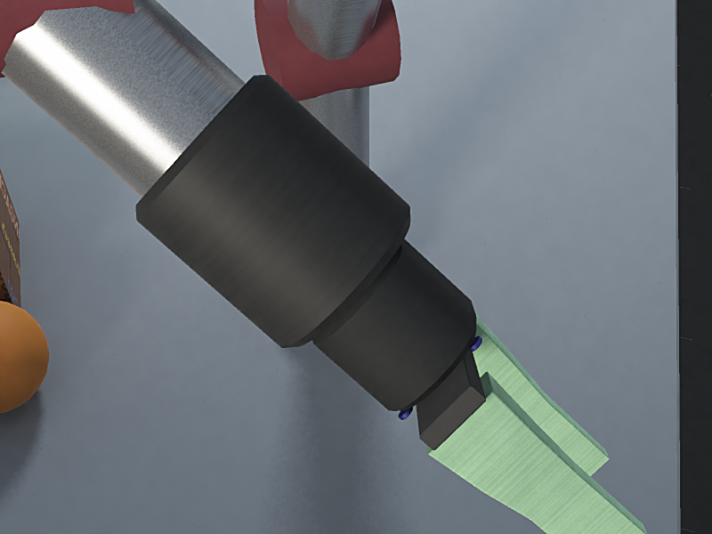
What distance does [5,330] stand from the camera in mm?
638

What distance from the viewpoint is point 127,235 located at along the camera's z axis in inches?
30.04

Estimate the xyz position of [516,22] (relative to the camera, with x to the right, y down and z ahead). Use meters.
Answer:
(0.129, -0.196, 0.908)

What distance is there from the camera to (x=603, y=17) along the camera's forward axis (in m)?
0.912

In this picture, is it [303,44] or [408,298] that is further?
[303,44]

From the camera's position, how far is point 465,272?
29.08 inches

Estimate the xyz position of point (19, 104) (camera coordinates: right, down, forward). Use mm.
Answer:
(-253, -122, 851)

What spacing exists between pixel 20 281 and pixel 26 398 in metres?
0.110

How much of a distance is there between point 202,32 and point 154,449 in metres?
0.386

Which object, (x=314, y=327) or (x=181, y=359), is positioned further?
(x=181, y=359)

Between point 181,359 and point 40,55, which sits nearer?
point 40,55

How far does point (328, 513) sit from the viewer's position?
0.626 m

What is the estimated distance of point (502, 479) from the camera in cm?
30.9

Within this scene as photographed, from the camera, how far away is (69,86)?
0.984 ft

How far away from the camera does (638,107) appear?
2.760 feet

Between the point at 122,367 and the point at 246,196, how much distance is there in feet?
1.367

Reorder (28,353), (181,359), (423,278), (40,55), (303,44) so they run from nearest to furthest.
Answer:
(40,55) < (423,278) < (303,44) < (28,353) < (181,359)

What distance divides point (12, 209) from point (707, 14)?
1752mm

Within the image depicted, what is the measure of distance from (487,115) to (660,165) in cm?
13.1

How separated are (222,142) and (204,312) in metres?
0.430

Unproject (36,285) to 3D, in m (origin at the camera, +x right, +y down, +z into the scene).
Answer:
(-0.208, 0.012, 0.736)

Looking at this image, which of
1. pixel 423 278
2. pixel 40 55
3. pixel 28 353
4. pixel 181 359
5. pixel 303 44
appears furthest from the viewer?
pixel 181 359

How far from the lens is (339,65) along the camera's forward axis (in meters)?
0.566
